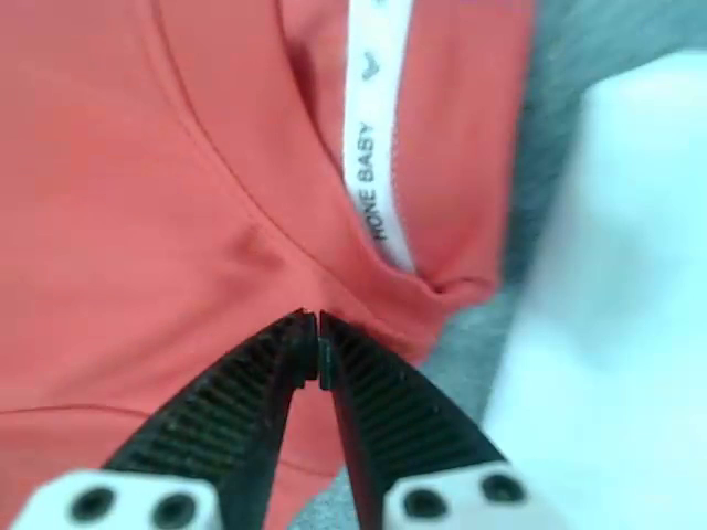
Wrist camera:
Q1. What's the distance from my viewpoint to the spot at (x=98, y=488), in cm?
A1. 7.4 centimetres.

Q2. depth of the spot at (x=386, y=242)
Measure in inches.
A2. 5.0 inches.

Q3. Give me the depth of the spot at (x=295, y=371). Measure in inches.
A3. 4.7 inches.

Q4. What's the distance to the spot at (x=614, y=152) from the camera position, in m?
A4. 0.100 metres.

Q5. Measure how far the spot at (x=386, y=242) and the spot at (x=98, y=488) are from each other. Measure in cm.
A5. 7.9 centimetres.

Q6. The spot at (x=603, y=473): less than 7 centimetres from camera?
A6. No.

